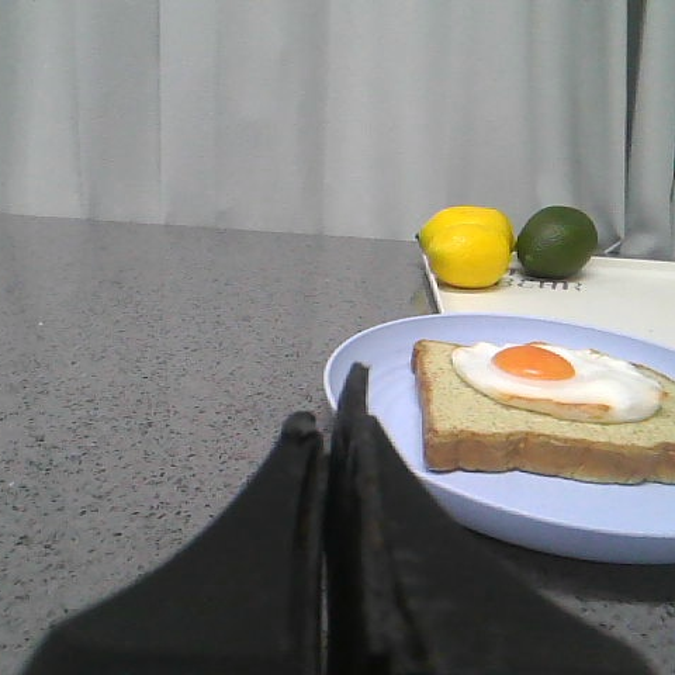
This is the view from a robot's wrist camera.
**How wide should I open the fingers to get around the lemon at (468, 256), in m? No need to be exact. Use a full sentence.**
From the image, the width of the lemon at (468, 256) is estimated at 0.07 m.

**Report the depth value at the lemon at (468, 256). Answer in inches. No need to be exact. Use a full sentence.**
Seen from the camera, the lemon at (468, 256) lies at a depth of 23 in.

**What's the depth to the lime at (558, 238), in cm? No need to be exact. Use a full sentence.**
From where the picture was taken, the lime at (558, 238) is about 62 cm away.

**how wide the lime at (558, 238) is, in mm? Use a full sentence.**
The true width of the lime at (558, 238) is 71 mm.

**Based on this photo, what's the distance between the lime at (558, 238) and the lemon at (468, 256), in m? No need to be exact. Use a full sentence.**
The segment joining the lime at (558, 238) and the lemon at (468, 256) has a length of 0.10 m.

